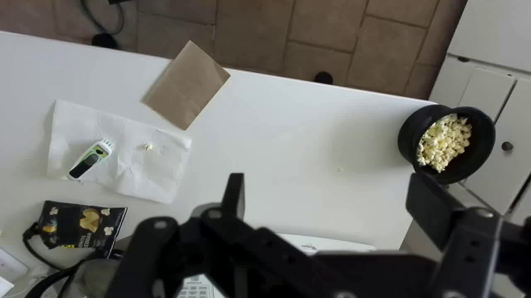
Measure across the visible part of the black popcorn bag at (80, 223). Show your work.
Physical span ≈ 9.4 cm
Edge pixels: (77, 247), (84, 205)
Span in the image = sqrt((84 - 77)^2 + (247 - 205)^2) = 43 px
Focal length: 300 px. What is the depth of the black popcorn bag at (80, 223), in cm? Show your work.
Distance from the camera = focal length * physical span / span in the image = 300 * 9.4 / 43 = 65.6 cm
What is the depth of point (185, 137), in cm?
67.4
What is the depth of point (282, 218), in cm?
79.4
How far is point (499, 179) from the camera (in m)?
0.998
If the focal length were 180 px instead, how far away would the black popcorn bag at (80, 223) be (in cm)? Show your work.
Distance from the camera = focal length * physical span / span in the image = 180 * 9.4 / 43 = 39.3 cm
